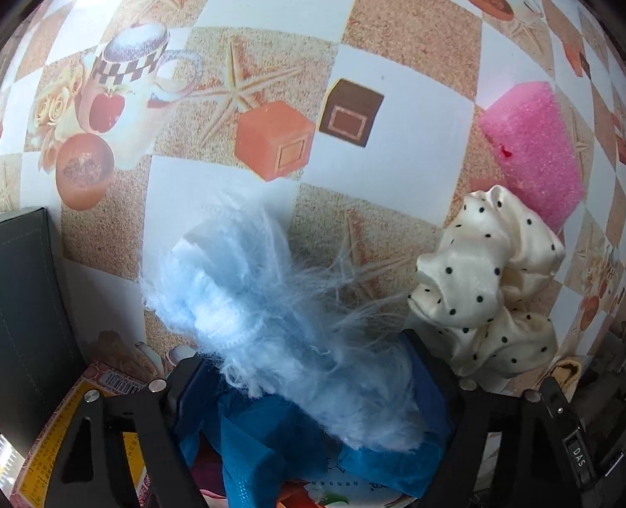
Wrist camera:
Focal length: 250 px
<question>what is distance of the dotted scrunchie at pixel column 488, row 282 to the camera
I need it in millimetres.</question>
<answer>roughly 67 millimetres</answer>
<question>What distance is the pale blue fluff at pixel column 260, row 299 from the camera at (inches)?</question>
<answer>roughly 2.5 inches</answer>
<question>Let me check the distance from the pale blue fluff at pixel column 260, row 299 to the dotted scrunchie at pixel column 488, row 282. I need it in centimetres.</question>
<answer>roughly 6.9 centimetres</answer>
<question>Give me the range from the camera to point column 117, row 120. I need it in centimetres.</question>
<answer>roughly 7.8 centimetres</answer>
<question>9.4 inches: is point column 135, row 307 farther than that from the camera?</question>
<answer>nope</answer>
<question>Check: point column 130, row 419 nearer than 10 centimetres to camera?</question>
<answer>yep</answer>
